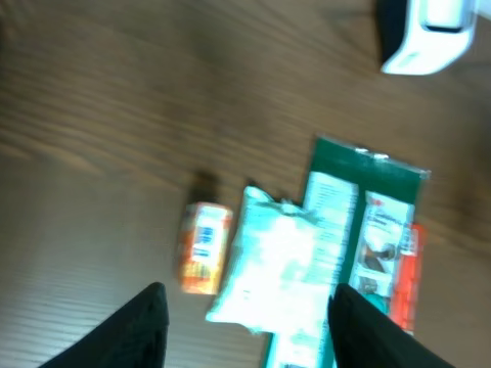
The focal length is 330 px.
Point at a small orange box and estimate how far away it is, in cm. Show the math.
Location: (208, 220)
Endpoints: (194, 292), (210, 204)
Apparent size = √((210 - 194)² + (292 - 204)²) = 89 px
Actual size ≈ 7.3 cm
Distance from the camera = focal length × actual size / apparent size = 330 × 7.3 / 89 = 27.1 cm
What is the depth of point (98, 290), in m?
0.295
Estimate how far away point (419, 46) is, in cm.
37.1
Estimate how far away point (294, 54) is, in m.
0.384
